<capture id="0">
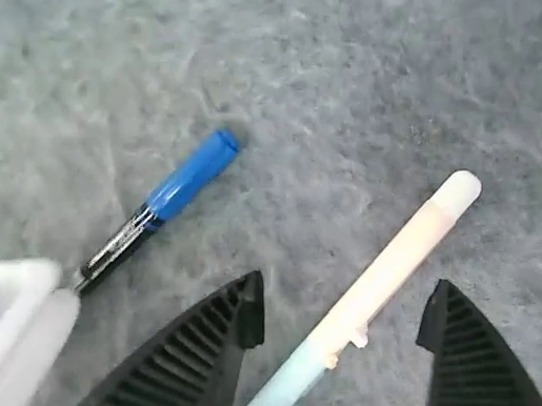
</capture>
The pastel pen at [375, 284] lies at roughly 169 mm from the camera.
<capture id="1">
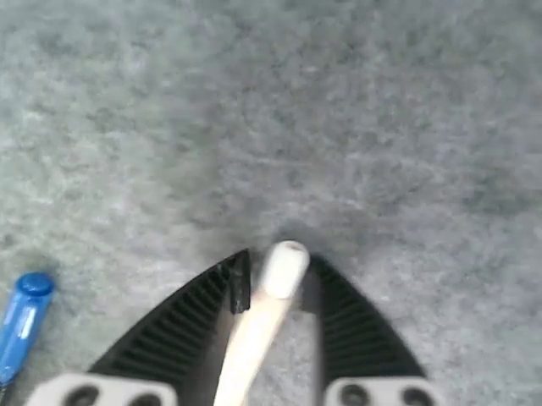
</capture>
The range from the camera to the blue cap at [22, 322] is 129 mm.
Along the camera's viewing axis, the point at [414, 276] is 119 mm out.
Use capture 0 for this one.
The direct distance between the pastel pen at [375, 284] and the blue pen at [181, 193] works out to 81 mm.
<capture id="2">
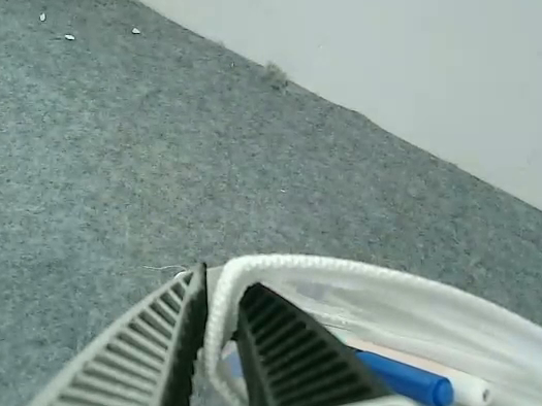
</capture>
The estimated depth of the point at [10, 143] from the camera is 334 mm.
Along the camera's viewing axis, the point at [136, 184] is 334 mm out.
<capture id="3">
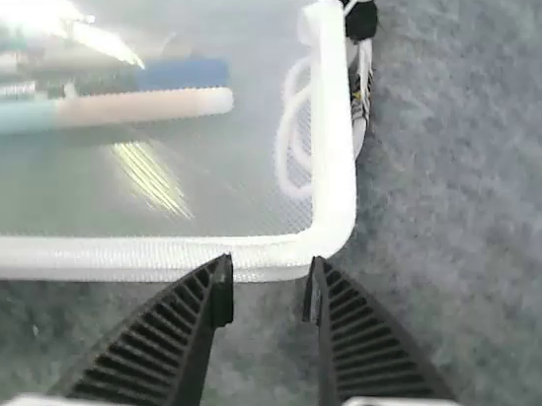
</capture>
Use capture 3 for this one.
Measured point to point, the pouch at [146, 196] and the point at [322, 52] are 100 mm apart.
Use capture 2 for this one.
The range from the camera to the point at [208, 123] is 389 mm.
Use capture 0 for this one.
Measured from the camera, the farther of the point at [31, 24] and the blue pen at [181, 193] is the point at [31, 24].
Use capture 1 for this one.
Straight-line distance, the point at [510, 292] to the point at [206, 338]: 92 mm.
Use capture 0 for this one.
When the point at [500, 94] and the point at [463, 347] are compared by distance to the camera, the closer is the point at [463, 347].
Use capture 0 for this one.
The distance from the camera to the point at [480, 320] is 107 mm.
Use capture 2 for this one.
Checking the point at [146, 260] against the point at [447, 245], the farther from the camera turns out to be the point at [447, 245].
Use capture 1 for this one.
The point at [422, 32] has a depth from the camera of 97 mm.
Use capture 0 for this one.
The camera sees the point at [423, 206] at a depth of 165 mm.
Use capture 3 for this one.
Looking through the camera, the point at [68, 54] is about 211 mm away.
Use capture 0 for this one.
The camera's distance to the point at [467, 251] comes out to 162 mm.
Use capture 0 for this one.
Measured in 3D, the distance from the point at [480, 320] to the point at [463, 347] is 12 mm.
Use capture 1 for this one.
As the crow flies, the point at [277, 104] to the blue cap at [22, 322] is 112 mm.
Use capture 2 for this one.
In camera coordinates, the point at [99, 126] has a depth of 361 mm.
